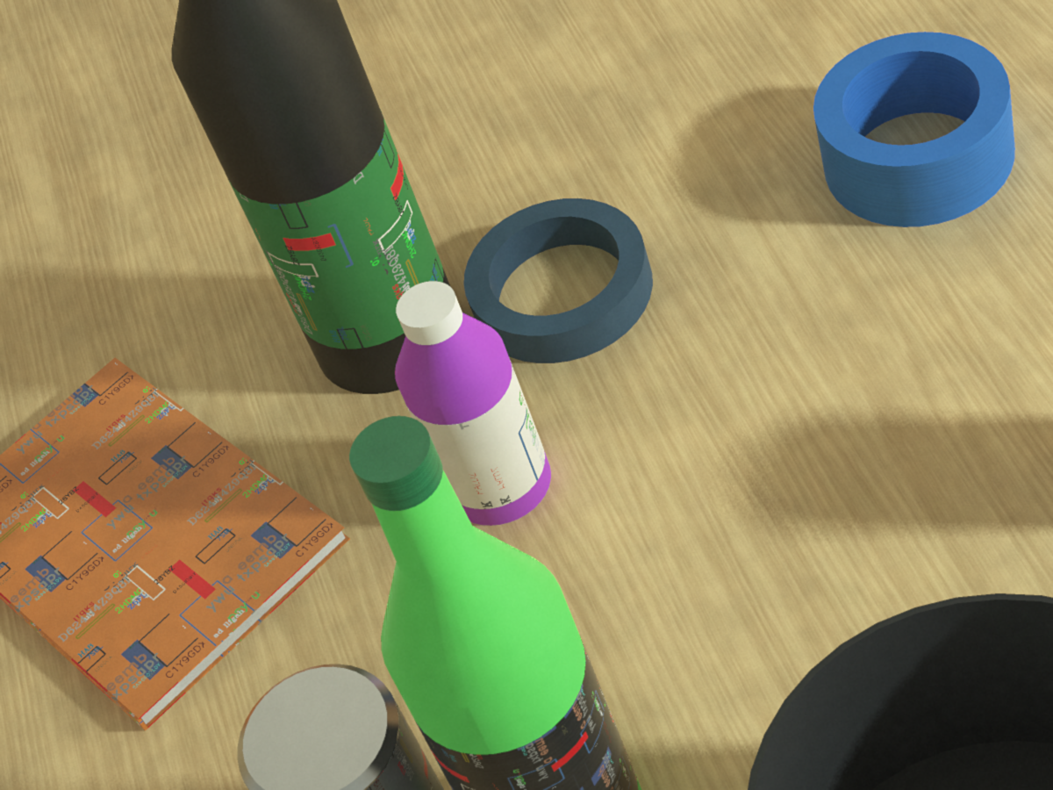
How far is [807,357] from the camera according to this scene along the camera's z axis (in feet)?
3.613

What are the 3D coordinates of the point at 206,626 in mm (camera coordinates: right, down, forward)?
(-167, 121, 1068)

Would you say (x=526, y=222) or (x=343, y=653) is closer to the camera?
(x=343, y=653)

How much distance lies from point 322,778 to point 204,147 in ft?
1.907

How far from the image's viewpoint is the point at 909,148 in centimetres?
111.5

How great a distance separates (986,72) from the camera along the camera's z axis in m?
1.138

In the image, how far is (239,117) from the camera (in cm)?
100.1

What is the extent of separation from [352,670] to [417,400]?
0.160 m

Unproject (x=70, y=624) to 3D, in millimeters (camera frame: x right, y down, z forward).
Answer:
(-244, 123, 1091)

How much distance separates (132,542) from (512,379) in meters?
0.245

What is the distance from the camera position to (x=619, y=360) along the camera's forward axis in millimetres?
1132

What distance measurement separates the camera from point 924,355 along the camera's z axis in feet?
3.553

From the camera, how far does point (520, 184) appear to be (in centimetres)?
124.2

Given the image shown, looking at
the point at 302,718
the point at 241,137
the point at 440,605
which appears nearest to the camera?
the point at 440,605

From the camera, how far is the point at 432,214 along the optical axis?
1244mm

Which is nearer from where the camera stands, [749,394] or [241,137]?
[241,137]

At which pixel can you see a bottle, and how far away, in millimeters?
[469,406], 1007 millimeters

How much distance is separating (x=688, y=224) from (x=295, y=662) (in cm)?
34.6
